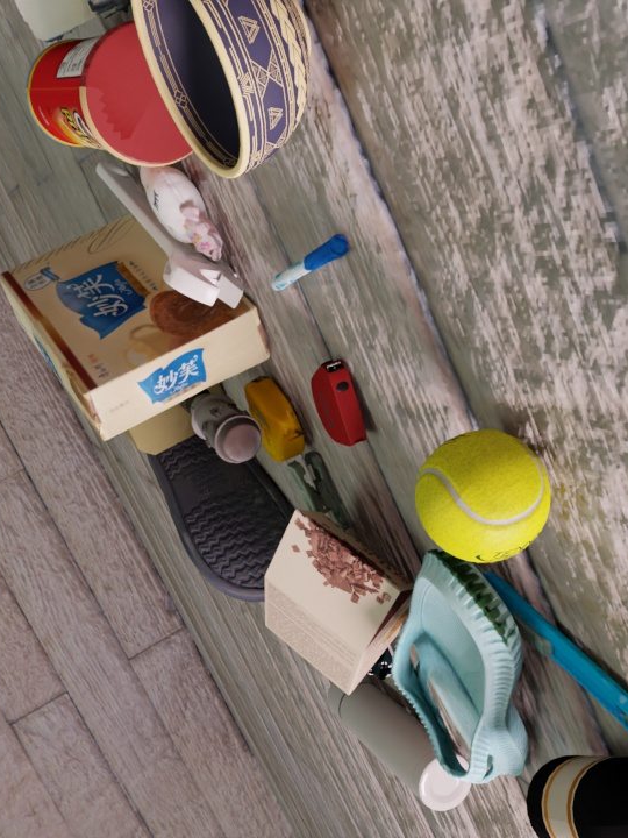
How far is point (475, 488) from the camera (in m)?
0.496
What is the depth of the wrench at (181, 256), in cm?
88.6
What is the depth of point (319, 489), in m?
0.880
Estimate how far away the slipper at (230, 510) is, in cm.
110.9
